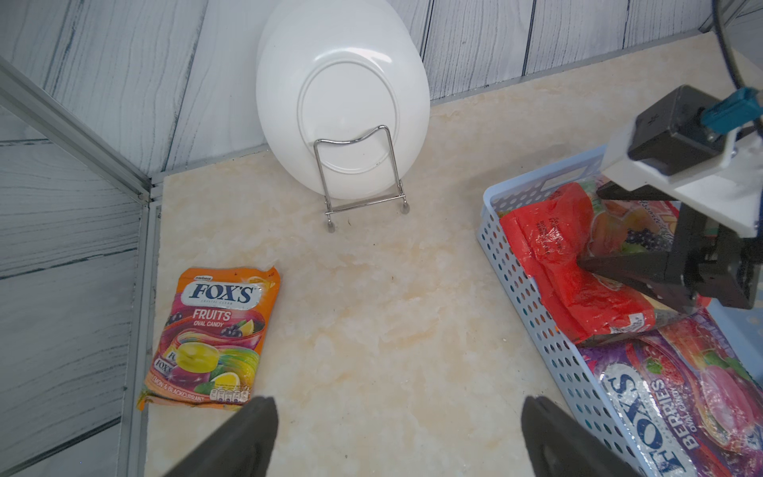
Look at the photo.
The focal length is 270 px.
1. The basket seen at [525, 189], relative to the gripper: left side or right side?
That's right.
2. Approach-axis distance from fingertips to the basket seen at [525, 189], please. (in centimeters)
Estimated 26.3 centimeters.
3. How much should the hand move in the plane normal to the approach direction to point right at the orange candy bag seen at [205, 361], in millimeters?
Shift 208 millimeters left and 149 millimeters down.
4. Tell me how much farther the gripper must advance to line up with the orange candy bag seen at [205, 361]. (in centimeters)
Around 15.3 centimeters forward.
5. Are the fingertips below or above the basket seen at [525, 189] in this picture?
The fingertips appear below the basket seen at [525, 189] in the picture.
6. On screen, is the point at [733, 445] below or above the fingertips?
In the photo, the point at [733, 445] is below the fingertips.
